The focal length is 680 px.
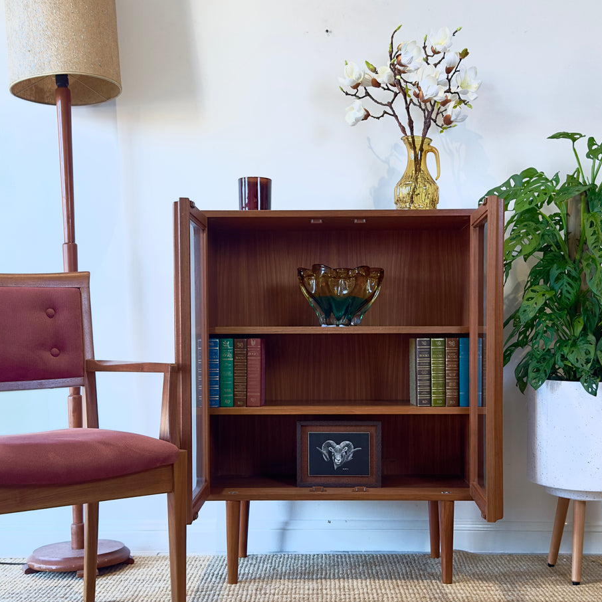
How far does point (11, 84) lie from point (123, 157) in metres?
0.41

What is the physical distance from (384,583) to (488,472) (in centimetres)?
51

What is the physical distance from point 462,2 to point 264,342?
4.42 feet

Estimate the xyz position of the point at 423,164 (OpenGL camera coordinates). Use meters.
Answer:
(0.38, 0.43, -2.12)

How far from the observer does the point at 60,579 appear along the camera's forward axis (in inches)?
83.0

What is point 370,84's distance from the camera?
213cm

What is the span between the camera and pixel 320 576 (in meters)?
2.09

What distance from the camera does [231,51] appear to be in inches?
92.7

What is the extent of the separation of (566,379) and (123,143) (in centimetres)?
164

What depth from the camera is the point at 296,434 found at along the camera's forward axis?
2159 millimetres

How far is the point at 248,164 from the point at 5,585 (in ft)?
4.95

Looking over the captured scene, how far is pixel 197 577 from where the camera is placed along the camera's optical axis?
2107 mm

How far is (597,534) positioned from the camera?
7.54ft

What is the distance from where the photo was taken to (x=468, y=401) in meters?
2.02

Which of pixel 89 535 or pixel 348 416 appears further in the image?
pixel 348 416

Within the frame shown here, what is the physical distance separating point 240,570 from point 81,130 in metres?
1.56

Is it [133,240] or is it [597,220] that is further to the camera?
[133,240]

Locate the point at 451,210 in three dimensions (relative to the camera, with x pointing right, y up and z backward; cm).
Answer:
(43, 26, -195)

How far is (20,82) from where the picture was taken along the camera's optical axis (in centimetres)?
215

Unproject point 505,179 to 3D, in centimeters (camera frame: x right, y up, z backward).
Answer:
(71, 42, -232)

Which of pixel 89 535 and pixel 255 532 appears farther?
pixel 255 532
